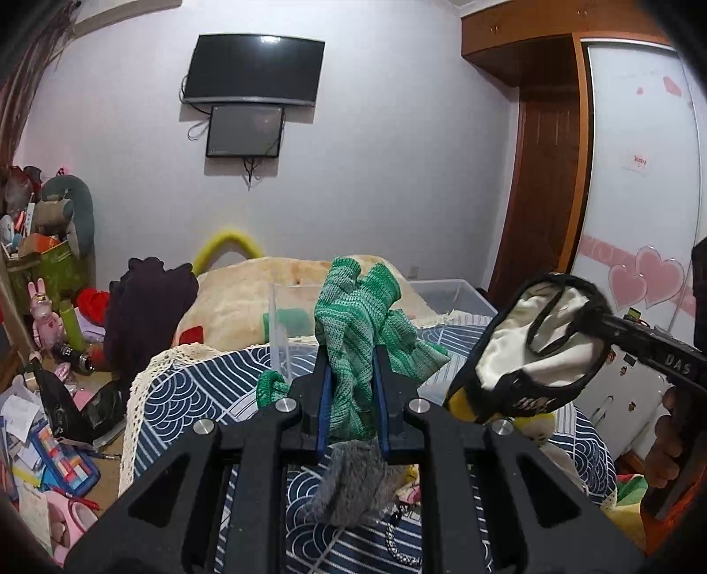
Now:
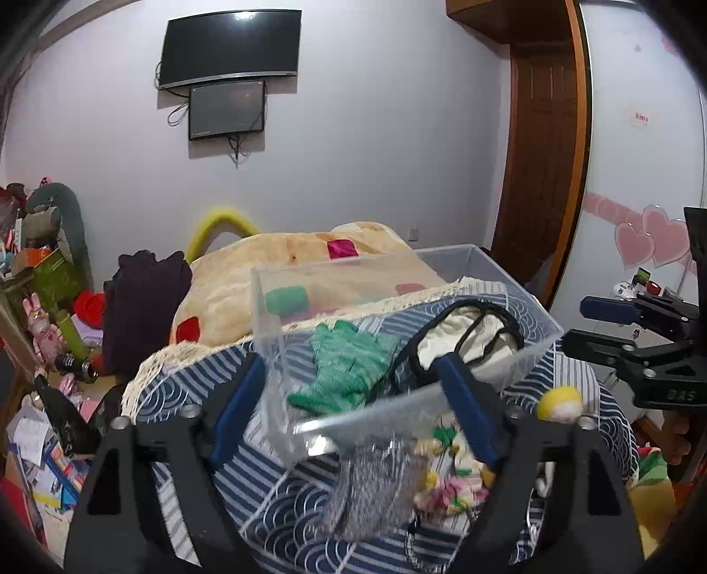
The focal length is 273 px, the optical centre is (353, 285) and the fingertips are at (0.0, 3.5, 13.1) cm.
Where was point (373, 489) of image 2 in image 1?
[362, 476]
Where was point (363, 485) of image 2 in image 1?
[353, 471]
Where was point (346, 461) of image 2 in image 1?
[339, 450]
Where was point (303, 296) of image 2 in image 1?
[305, 317]
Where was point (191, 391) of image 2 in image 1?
[200, 385]
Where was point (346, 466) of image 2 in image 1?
[338, 454]
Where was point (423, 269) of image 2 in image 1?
[417, 301]
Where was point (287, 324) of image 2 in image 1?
[292, 338]
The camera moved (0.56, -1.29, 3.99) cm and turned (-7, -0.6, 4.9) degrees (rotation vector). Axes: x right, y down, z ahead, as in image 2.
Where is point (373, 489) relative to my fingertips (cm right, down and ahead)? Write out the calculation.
In image 1: (362, 476)
Lens distortion: too large to triangulate
Estimated depth: about 13.2 cm
Right of the camera: about 1.2 cm
Down from the camera: about 12.6 cm
From the fingertips = (right, down, depth) - fingertips = (1.2, 12.6, 13.2) - (0.0, 3.5, 13.1) = (1.2, 9.1, 0.1) cm
Between the fingers? no
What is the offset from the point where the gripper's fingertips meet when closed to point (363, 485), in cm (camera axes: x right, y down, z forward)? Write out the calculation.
In image 1: (353, 471)
Lens distortion: too large to triangulate
Estimated depth: about 13.4 cm
Right of the camera: about 0.6 cm
Down from the camera: about 12.3 cm
From the fingertips = (right, down, depth) - fingertips = (0.6, 12.3, 13.4) - (0.0, 3.5, 13.1) = (0.6, 8.8, 0.3) cm
Between the fingers? no
